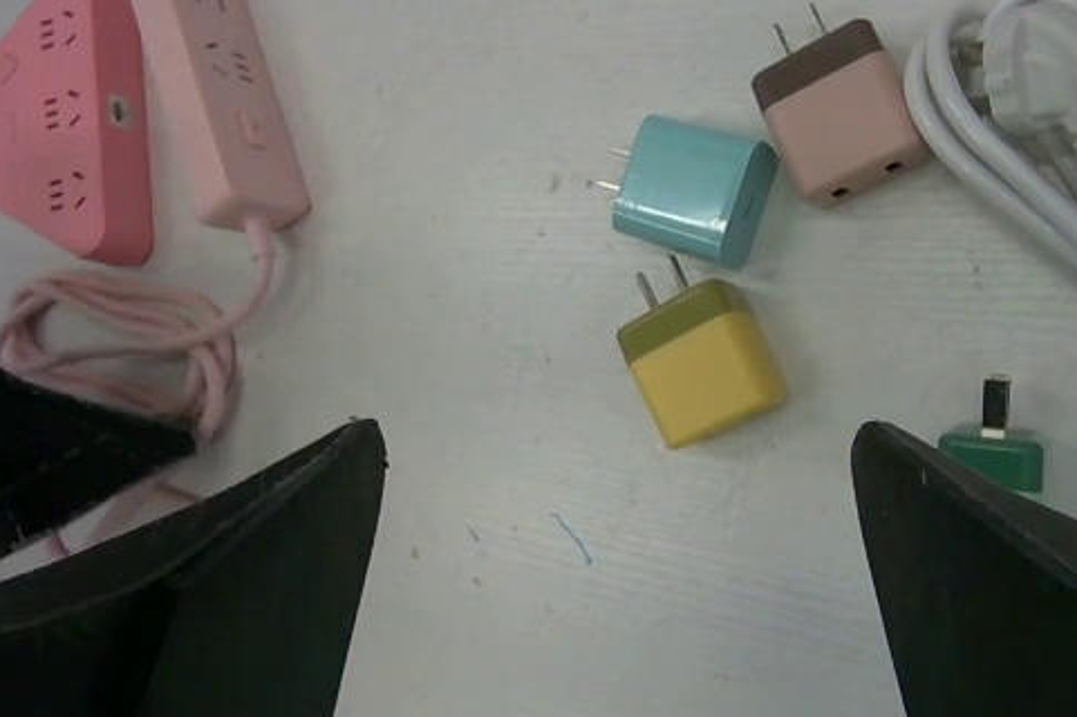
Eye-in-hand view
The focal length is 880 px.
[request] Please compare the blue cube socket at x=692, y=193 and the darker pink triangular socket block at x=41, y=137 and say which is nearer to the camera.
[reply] blue cube socket
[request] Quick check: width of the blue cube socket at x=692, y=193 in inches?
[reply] 1.8
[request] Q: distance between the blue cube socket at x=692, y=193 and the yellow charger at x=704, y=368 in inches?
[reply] 2.2
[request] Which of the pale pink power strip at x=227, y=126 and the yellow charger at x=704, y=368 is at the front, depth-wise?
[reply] yellow charger
